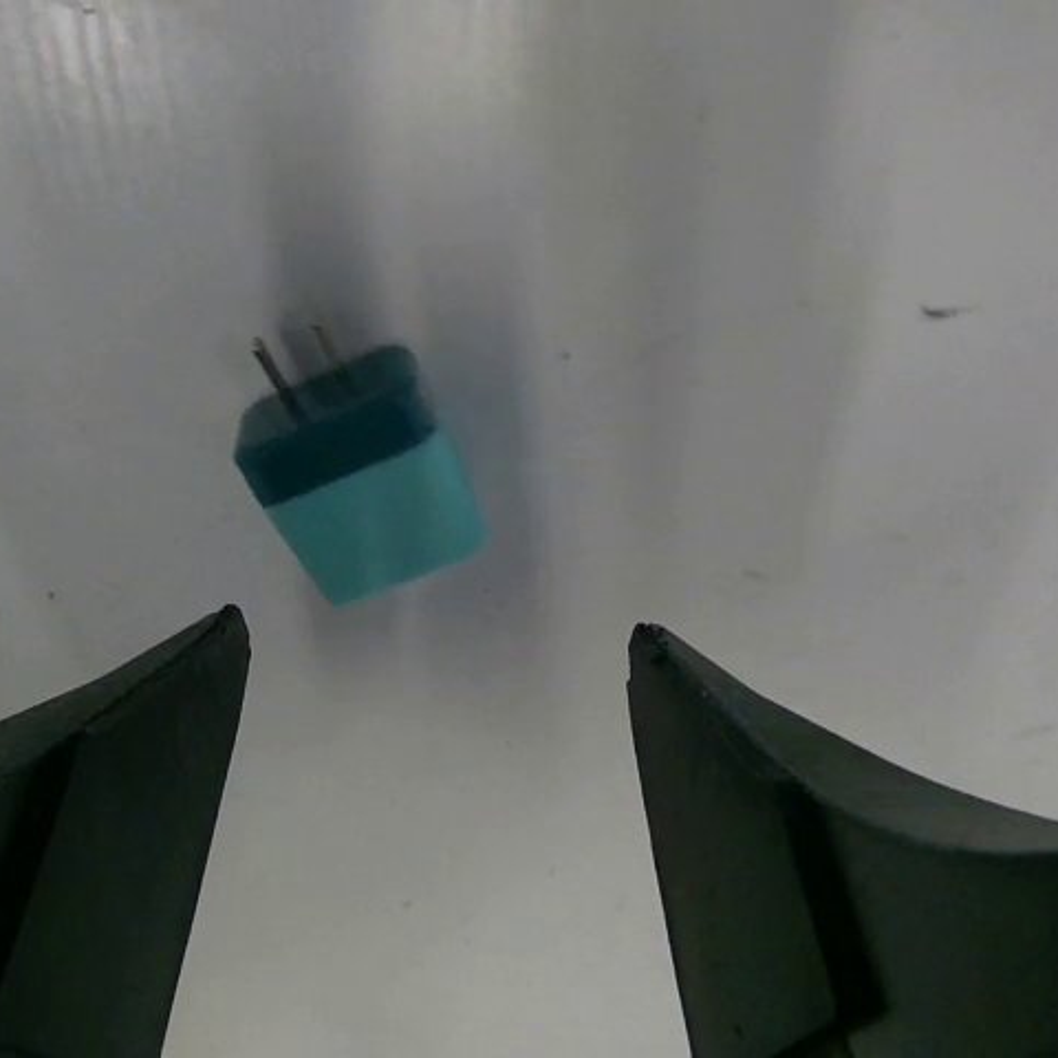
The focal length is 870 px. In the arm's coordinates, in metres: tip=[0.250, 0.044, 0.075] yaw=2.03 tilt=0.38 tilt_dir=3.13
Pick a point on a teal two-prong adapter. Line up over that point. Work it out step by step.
Teal two-prong adapter: at (360, 474)
Spot straight below the gripper: (411, 522)
Error right in the image ~ -0.010 m
Error up in the image ~ 0.012 m
Image right, in the arm's axes = (cos(yaw), sin(yaw)) = (cos(2.03), sin(2.03)) = (-0.443, 0.896)
Image up, in the arm's axes = (-sin(yaw), cos(yaw)) = (-0.896, -0.443)
Move = error right * image right + error up * image up = -0.010 * (-0.443, 0.896) + 0.012 * (-0.896, -0.443) = (-0.006, -0.014) m
Goal = tip + move = (0.250, 0.044) + (-0.006, -0.014) = (0.244, 0.030) m
Length of the move = sqrt((-0.006)**2 + (-0.014)**2) = 0.015 m
Already lined up (within 0.02 m)? 0.015 < 0.02, so yes
